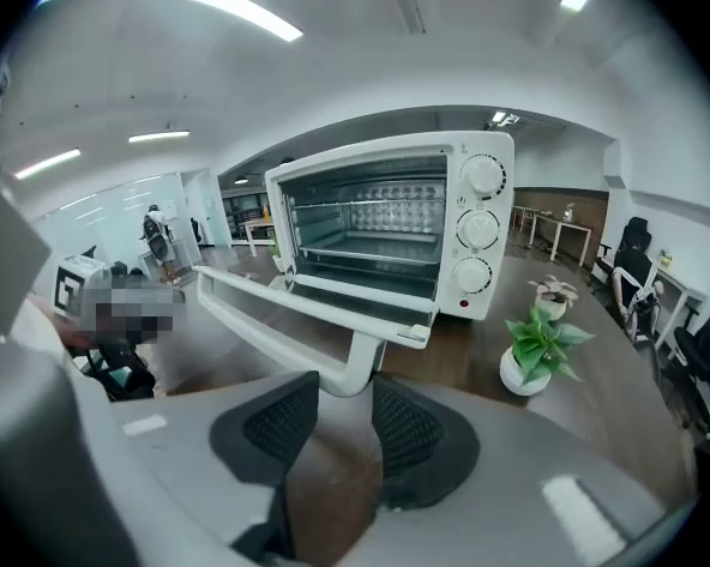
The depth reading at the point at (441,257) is 241 mm.
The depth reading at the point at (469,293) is 235 mm.
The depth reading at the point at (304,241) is 423 mm.
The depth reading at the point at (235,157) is 3218 mm.
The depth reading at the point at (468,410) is 59 mm.
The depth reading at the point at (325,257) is 437 mm.
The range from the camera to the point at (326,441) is 138 mm.
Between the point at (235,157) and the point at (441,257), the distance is 5074 mm.
